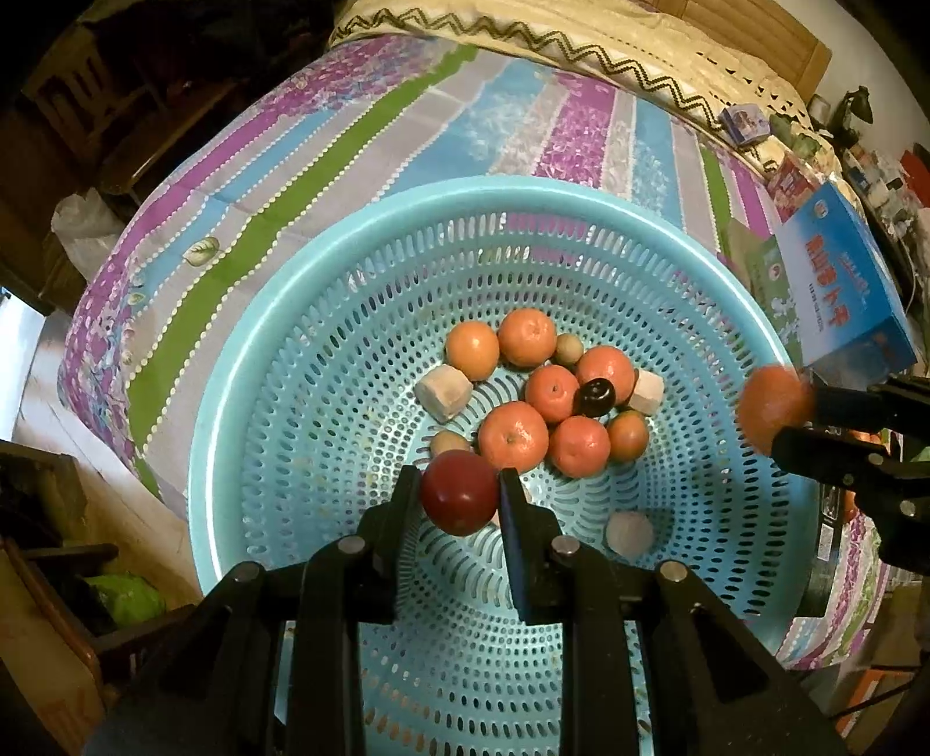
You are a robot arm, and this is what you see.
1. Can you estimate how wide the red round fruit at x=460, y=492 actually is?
roughly 2.7 cm
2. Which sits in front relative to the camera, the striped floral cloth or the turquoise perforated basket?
the turquoise perforated basket
